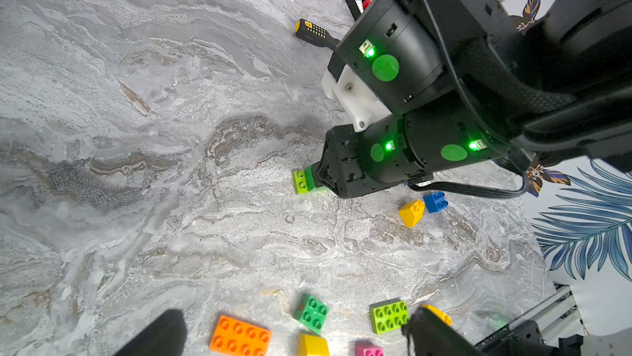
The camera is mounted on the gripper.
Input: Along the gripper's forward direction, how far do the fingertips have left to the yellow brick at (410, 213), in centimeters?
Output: 28cm along the approach axis.
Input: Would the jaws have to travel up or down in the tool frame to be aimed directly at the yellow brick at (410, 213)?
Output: Move the gripper down.
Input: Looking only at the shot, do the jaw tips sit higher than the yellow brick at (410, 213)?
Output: No.
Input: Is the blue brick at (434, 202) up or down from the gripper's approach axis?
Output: Go down.
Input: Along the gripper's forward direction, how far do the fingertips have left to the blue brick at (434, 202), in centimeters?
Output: 32cm along the approach axis.
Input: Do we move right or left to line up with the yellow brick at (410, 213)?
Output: I'd say right.
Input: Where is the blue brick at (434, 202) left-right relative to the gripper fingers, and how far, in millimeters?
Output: Just about 248mm right.
